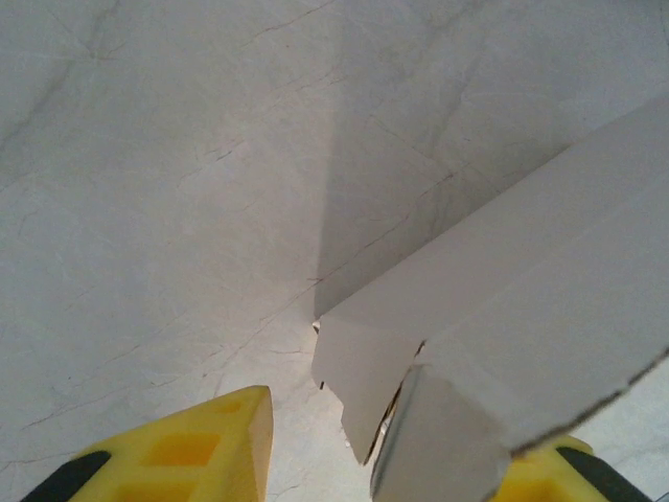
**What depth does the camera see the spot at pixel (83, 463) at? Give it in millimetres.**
61 millimetres

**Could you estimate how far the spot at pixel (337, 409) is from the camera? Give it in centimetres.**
22.7 centimetres

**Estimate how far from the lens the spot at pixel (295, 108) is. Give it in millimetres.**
209 millimetres

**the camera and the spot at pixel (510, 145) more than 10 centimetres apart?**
yep

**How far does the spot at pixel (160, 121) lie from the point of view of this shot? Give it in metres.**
0.193 metres

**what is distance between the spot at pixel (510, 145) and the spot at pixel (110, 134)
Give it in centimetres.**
21.7 centimetres

